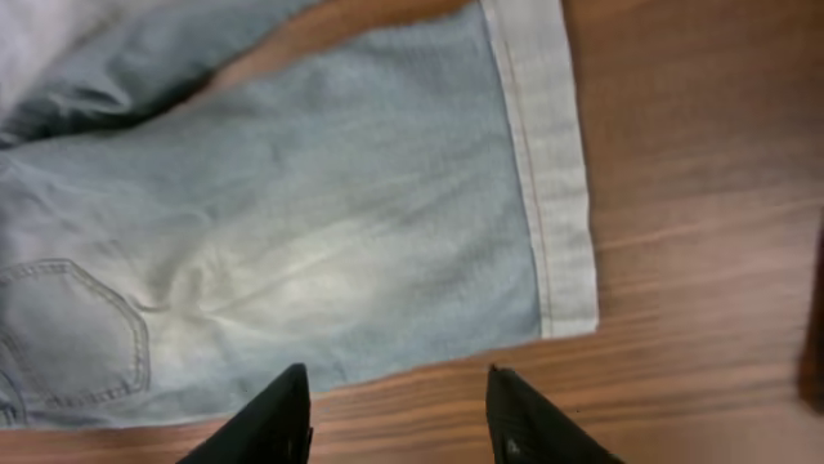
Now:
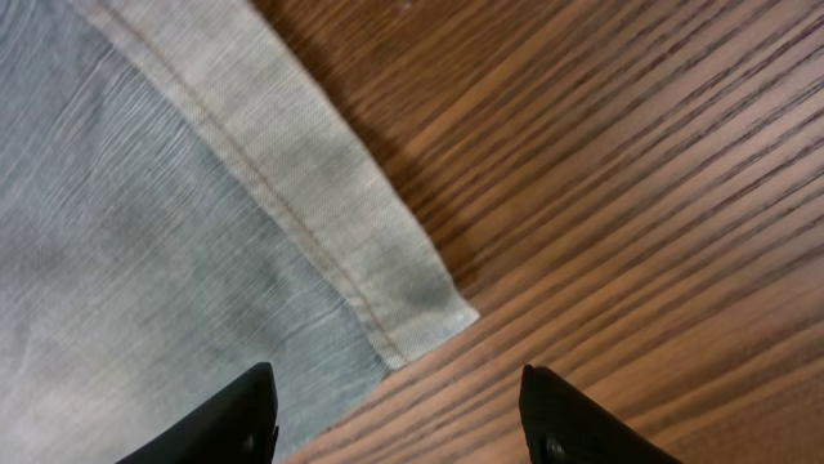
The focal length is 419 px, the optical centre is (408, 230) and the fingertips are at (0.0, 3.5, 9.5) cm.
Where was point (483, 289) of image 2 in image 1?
[608, 315]
